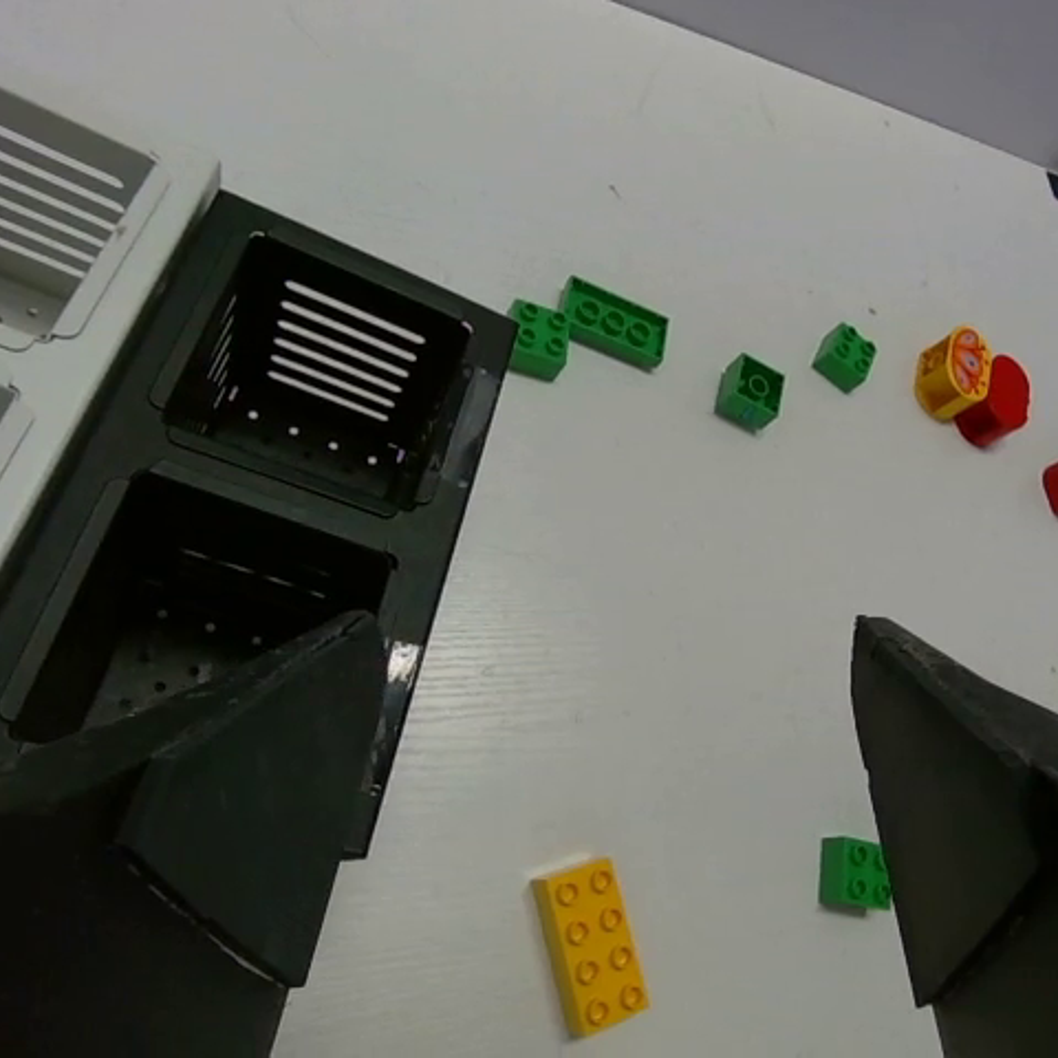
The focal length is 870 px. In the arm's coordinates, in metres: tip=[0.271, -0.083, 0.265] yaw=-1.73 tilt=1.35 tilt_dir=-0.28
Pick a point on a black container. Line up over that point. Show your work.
Black container: at (455, 452)
Spot straight below the gripper: (338, 809)
Error right in the picture ≈ -0.001 m
Error up in the picture ≈ 0.098 m
Picture right, in the arm's axes = (cos(yaw), sin(yaw)) = (cos(-1.73), sin(-1.73)) = (-0.159, -0.987)
Picture up, in the arm's axes = (-sin(yaw), cos(yaw)) = (0.987, -0.159)
Move = error right × picture right + error up × picture up = -0.001 × (-0.159, -0.987) + 0.098 × (0.987, -0.159) = (0.097, -0.015) m
Goal = tip + move = (0.271, -0.083) + (0.097, -0.015) = (0.368, -0.098) m
Length of the move = √(0.097² + (-0.015)²) = 0.098 m
Lined up to begin with (within 0.02 m)? 0.098 ≥ 0.02, so no
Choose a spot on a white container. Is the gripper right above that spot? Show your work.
White container: at (42, 188)
Spot straight below the gripper: (338, 809)
Error right in the picture ≈ -0.143 m
Error up in the picture ≈ 0.182 m
Picture right, in the arm's axes = (cos(yaw), sin(yaw)) = (cos(-1.73), sin(-1.73)) = (-0.159, -0.987)
Picture up, in the arm's axes = (-sin(yaw), cos(yaw)) = (0.987, -0.159)
Move = error right × picture right + error up × picture up = -0.143 × (-0.159, -0.987) + 0.182 × (0.987, -0.159) = (0.202, 0.112) m
Goal = tip + move = (0.271, -0.083) + (0.202, 0.112) = (0.473, 0.029) m
Length of the move = √(0.202² + 0.112²) = 0.231 m
Lined up (within 0.02 m)? 0.231 ≥ 0.02, so no
